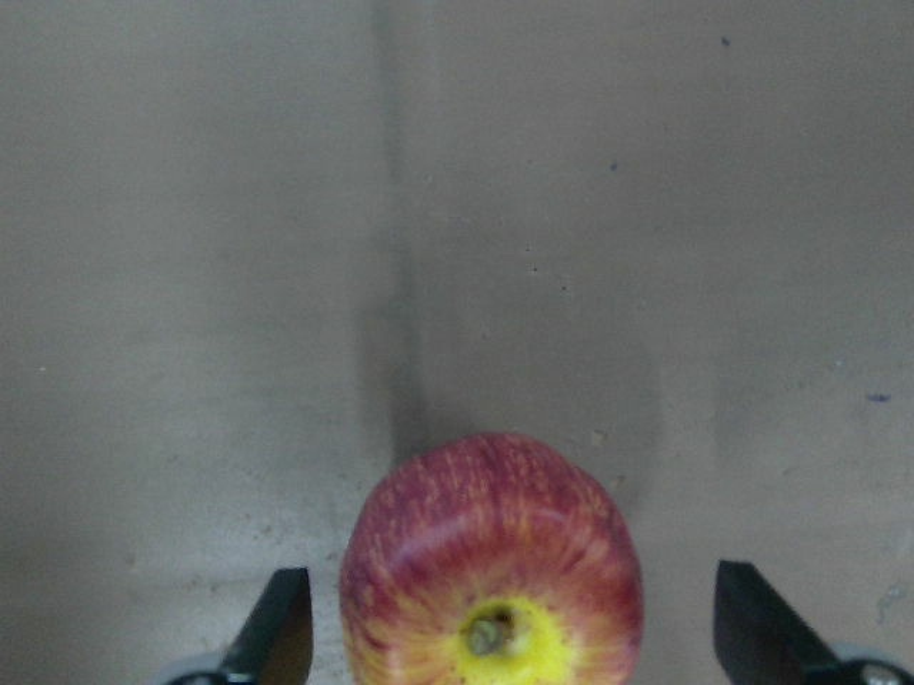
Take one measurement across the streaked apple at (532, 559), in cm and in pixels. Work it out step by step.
Physical span ≈ 6.1 cm
Opposite edges: (344, 559), (637, 559)
Span in the image = 637 − 344 = 293 px
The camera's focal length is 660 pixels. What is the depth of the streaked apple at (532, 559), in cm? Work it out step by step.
Depth = focal length × physical span / span in the image = 660 × 6.1 / 293 = 13.7 cm
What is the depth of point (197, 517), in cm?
18.7
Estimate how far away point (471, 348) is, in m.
0.19
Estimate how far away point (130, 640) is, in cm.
18.8
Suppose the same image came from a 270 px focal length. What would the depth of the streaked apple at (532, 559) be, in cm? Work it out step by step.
Depth = focal length × physical span / span in the image = 270 × 6.1 / 293 = 5.6 cm
